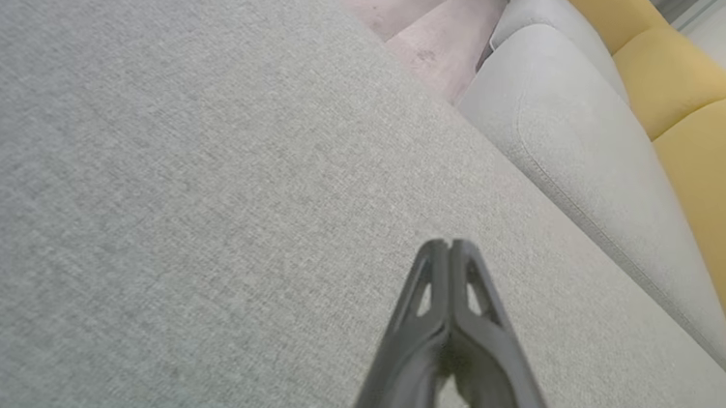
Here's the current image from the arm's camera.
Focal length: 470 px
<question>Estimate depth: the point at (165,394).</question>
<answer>About 6 in.</answer>
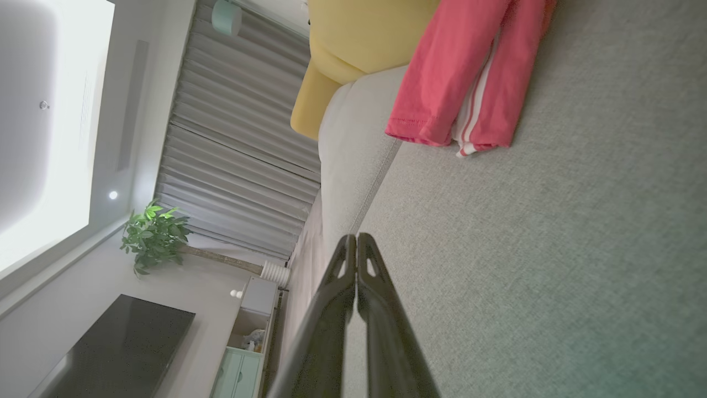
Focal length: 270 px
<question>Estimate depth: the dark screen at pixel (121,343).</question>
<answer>About 85 in.</answer>
